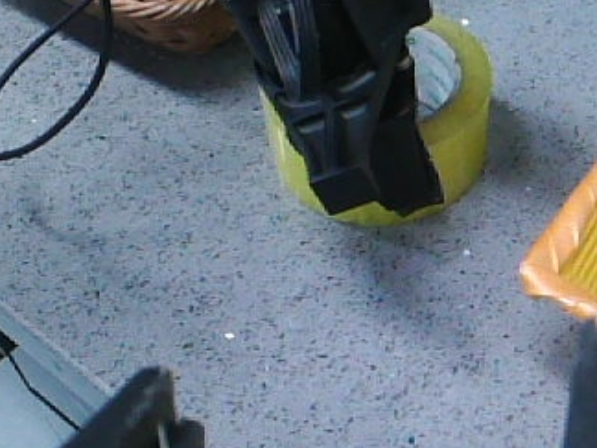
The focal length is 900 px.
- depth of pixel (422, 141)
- 359 millimetres
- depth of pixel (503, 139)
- 458 millimetres
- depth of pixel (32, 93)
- 514 millimetres
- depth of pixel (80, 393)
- 403 millimetres
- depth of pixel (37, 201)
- 460 millimetres
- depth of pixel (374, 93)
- 315 millimetres
